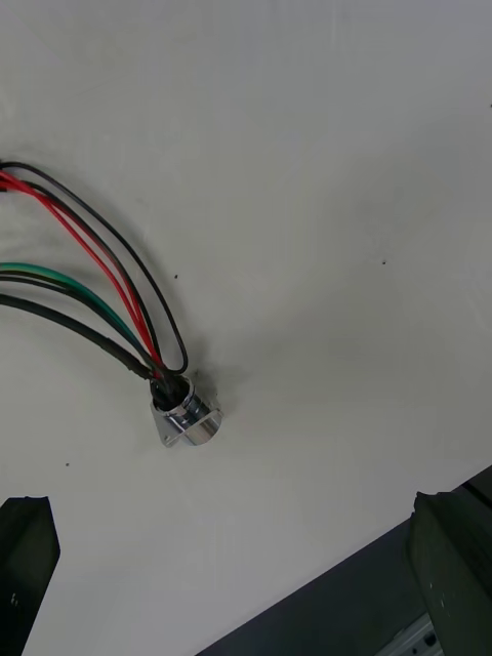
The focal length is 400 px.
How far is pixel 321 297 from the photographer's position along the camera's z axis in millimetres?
216

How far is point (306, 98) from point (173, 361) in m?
0.144

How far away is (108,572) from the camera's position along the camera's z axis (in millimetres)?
243

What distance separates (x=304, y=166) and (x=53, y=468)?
0.207 m

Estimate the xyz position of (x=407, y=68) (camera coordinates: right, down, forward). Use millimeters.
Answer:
(79, -124, 190)

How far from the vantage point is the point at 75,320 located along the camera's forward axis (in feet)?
0.626

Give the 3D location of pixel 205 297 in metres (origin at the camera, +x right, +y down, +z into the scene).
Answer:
(-0.019, -0.015, 0.206)

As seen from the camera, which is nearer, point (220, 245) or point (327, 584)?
point (220, 245)

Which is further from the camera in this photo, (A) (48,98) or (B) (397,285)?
(B) (397,285)

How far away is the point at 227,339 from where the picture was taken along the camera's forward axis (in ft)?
0.702

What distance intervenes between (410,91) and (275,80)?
0.221 ft

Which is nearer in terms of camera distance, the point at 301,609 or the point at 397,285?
the point at 397,285

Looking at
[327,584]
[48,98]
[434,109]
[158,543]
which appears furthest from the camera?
[327,584]

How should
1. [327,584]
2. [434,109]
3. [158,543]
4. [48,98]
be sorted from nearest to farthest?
[48,98] < [434,109] < [158,543] < [327,584]

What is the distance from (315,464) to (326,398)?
0.147ft

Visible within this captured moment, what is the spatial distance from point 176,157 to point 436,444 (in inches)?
9.00

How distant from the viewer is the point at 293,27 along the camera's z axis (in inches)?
7.03

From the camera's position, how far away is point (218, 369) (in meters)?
0.218

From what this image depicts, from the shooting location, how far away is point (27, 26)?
16.3 centimetres

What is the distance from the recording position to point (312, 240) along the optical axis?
20.6 cm

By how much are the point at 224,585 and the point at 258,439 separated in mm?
110

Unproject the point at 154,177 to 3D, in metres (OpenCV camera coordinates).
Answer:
(-0.041, -0.069, 0.187)

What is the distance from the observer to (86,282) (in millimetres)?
195
